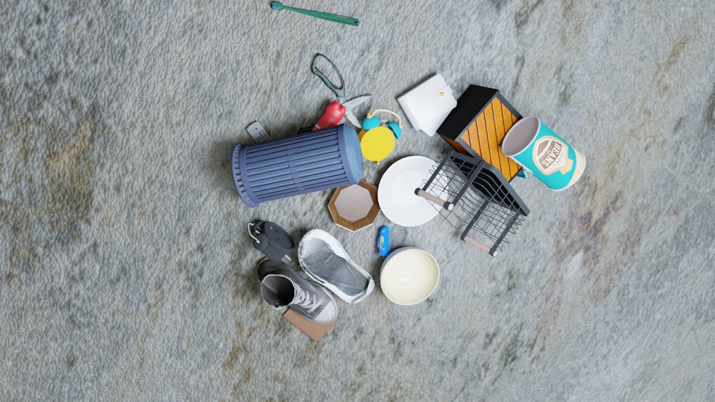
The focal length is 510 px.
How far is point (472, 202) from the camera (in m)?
1.106
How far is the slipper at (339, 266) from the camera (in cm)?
124.2
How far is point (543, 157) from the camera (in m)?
1.037
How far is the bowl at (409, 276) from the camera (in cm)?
127.9
